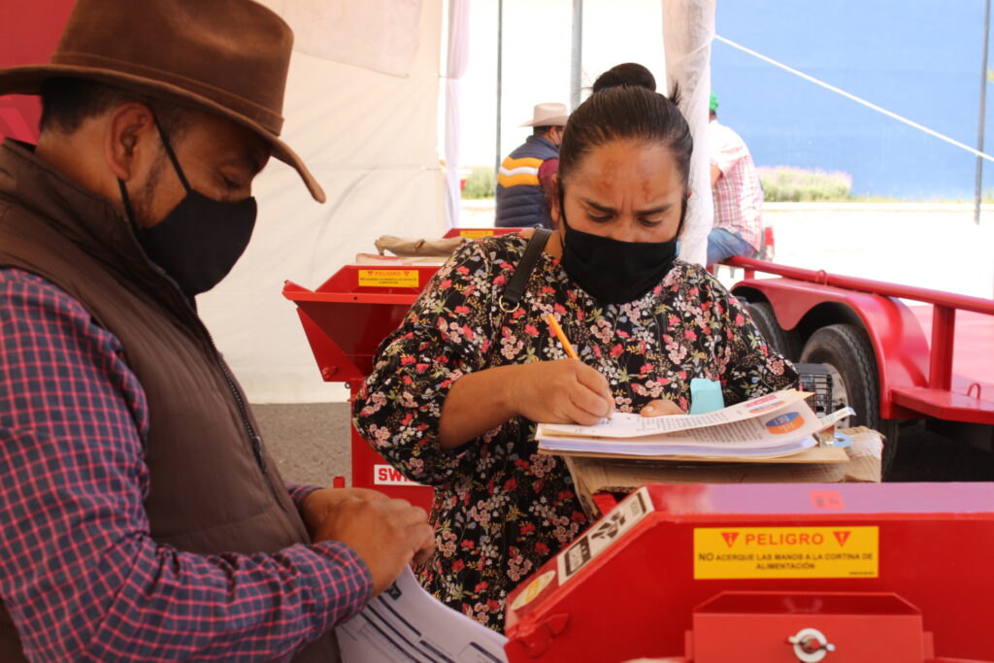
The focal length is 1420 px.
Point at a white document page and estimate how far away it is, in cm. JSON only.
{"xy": [699, 440], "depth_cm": 146.5}
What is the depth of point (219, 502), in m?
1.32
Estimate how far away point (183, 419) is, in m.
1.29
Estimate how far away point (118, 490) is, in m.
1.21
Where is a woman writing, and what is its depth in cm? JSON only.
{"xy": [521, 365], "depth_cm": 160.2}
